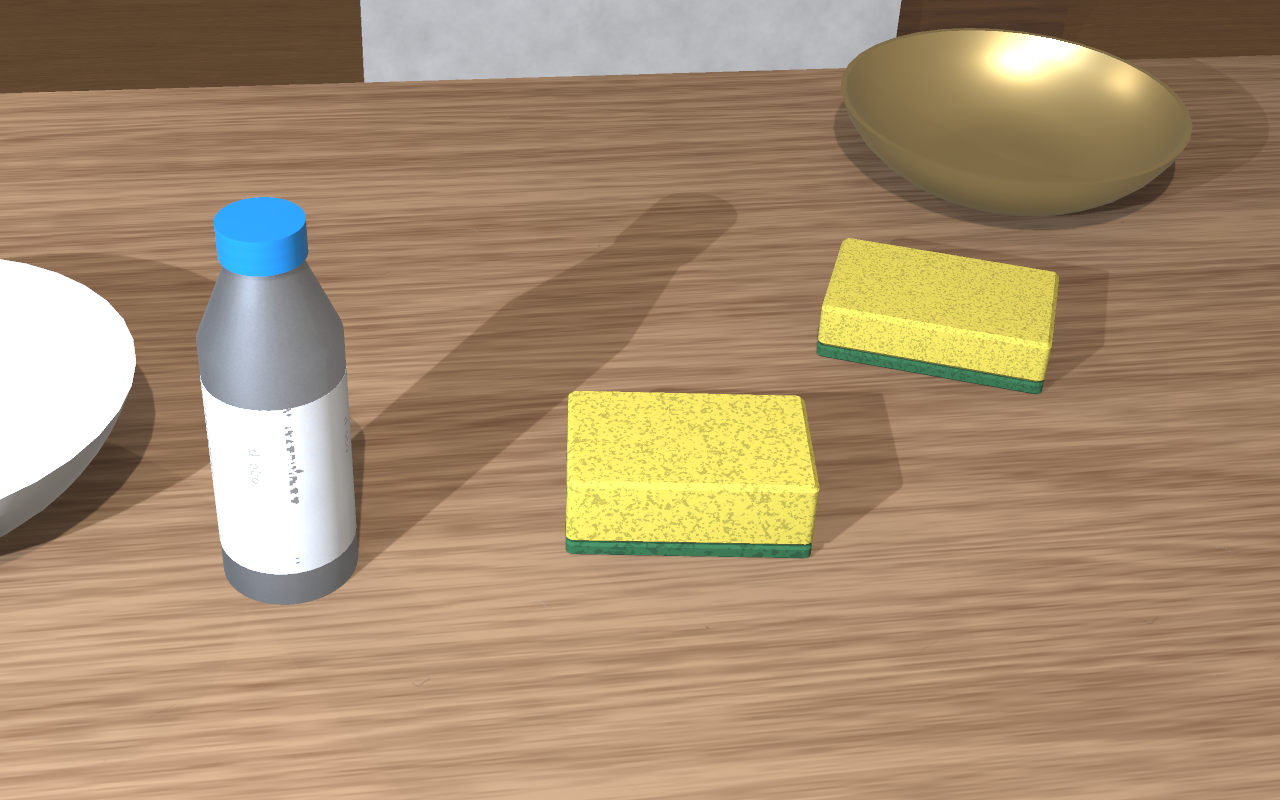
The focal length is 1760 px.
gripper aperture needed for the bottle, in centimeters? 4.9
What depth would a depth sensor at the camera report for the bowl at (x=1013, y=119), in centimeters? 98.7
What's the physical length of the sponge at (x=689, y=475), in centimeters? 9.5
